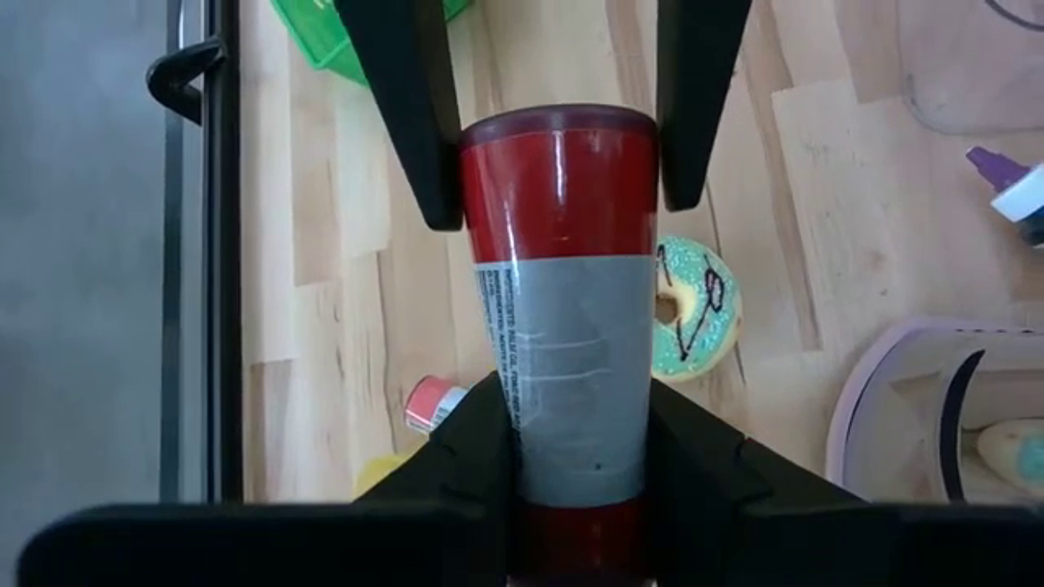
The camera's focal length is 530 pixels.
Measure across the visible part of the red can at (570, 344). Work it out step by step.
Real span ≈ 2.5 cm
Opposite edges: (491, 344), (650, 344)
Span in pixels = 650 - 491 = 159 px
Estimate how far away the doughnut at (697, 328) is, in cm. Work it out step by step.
Real span ≈ 7.1 cm
Opposite edges: (695, 375), (700, 245)
Span in pixels = sqrt((700 - 695)^2 + (375 - 245)^2) = 130 px
Distance from the camera = focal length * real span / span in pixels = 530 * 7.1 / 130 = 28.9 cm
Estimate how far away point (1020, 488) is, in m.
0.237
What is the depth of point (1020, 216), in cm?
25.6
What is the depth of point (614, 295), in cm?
7.8
